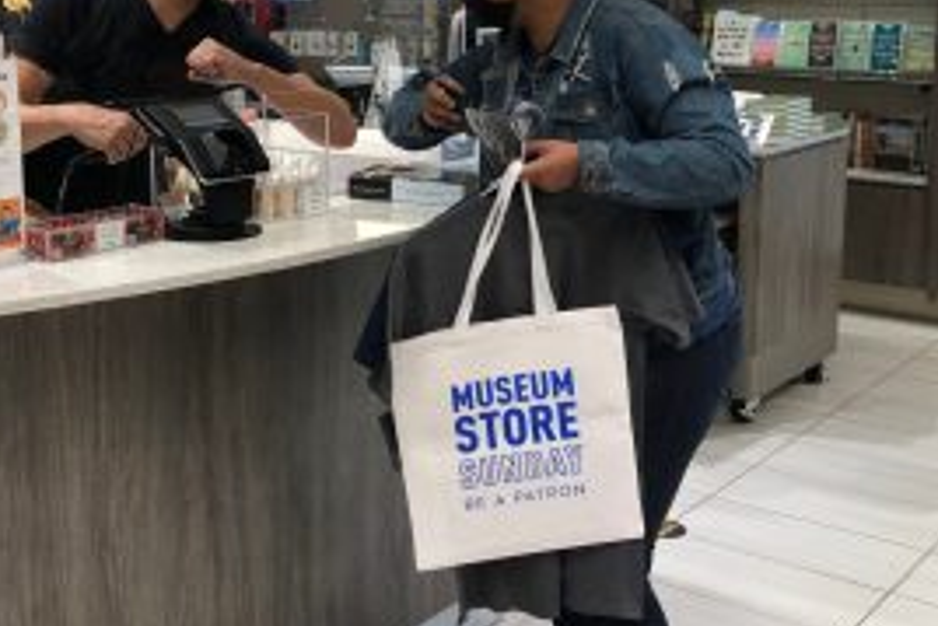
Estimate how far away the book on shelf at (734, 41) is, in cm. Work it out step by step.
Edge pixels: (734, 10), (734, 67)
Actual size ≈ 27.5 cm
Size in pixels = 67 − 10 = 57 px
Focal length ≈ 1340 px
Depth = focal length × actual size / size in pixels = 1340 × 27.5 / 57 = 646.5 cm
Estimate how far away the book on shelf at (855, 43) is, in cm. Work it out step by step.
Edge pixels: (852, 20), (852, 72)
Actual size ≈ 23.5 cm
Size in pixels = 72 − 20 = 52 px
Depth = focal length × actual size / size in pixels = 1340 × 23.5 / 52 = 605.6 cm
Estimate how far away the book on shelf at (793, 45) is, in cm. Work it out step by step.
Edge pixels: (792, 20), (792, 70)
Actual size ≈ 23.4 cm
Size in pixels = 70 − 20 = 50 px
Depth = focal length × actual size / size in pixels = 1340 × 23.4 / 50 = 627.1 cm
